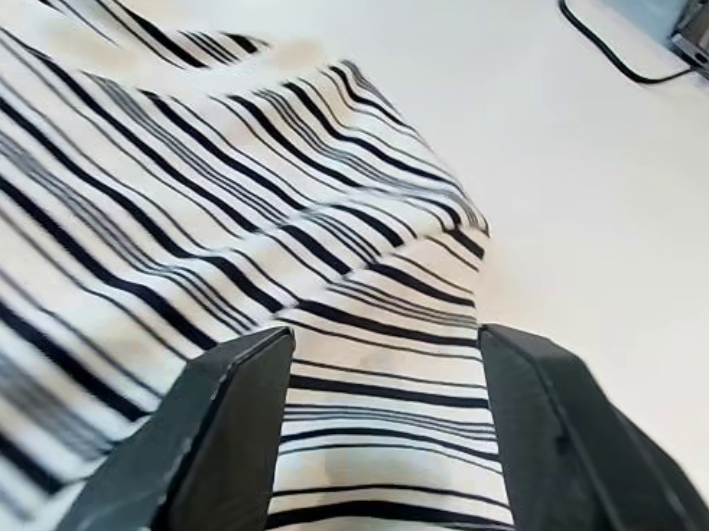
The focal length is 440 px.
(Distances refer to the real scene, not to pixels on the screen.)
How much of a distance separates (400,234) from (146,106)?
0.326 ft

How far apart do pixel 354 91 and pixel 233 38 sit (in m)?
0.05

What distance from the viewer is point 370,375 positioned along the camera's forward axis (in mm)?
125

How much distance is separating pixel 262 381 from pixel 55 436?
0.05 meters

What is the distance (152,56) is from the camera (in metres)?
0.18

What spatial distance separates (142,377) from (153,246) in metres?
0.04

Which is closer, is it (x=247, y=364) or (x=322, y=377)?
(x=247, y=364)

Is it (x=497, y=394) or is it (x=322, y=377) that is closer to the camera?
(x=497, y=394)

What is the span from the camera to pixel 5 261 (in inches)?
4.63

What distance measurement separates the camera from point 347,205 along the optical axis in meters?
0.16

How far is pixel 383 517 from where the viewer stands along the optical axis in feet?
0.33

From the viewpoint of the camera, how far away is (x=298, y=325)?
0.418 ft

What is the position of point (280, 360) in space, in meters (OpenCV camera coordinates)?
(-0.015, 0.020, 0.091)

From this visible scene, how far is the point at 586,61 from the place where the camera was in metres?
0.33

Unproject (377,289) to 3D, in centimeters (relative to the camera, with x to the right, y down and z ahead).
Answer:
(0.7, 0.8, 13.9)

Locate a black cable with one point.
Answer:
(598, 44)

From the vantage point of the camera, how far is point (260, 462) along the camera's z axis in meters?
0.08

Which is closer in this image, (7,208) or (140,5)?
(7,208)
